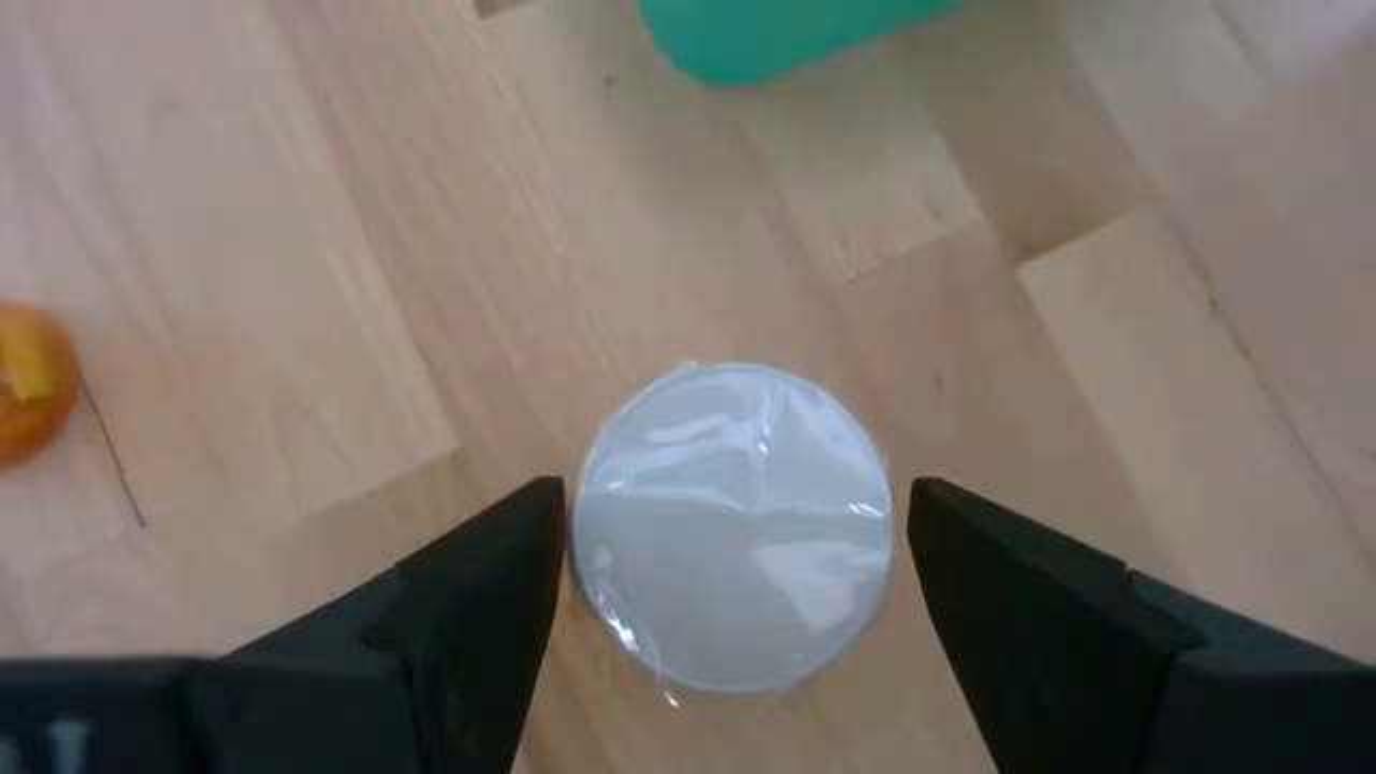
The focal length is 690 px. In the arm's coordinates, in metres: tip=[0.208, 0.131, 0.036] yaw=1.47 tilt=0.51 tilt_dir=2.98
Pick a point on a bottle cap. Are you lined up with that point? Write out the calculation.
Bottle cap: pixel (732, 527)
Going straight down, the gripper lands at: (755, 506)
Error right in the picture ≈ -0.006 m
Error up in the picture ≈ -0.003 m
Picture right, in the arm's axes = (cos(yaw), sin(yaw)) = (cos(1.47), sin(1.47)) = (0.101, 0.995)
Picture up, in the arm's axes = (-sin(yaw), cos(yaw)) = (-0.995, 0.101)
Move = error right · picture right + error up · picture up = -0.006 · (0.101, 0.995) + (-0.003) · (-0.995, 0.101) = (0.002, -0.006) m
New position = tip + move = (0.208, 0.131) + (0.002, -0.006) = (0.210, 0.125) m
Distance to move = √(0.002² + (-0.006)²) = 0.006 m
Lined up (within 0.02 m)? 0.006 < 0.02, so yes
